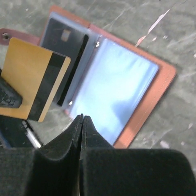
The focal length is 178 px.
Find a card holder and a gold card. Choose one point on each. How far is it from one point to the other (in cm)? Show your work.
Card holder: at (145, 107), depth ≈ 16.1 cm
Gold card: at (30, 83), depth ≈ 17.0 cm
Difference in the image plane ≈ 11.0 cm
Depth difference = 17.0 − 16.1 = 0.9 cm
Distance = √(difference in the image plane² + depth difference²) = √(11.0² + 0.9²) = 11.0 cm
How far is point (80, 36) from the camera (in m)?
0.179
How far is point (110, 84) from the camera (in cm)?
17.3
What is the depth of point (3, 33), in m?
0.215
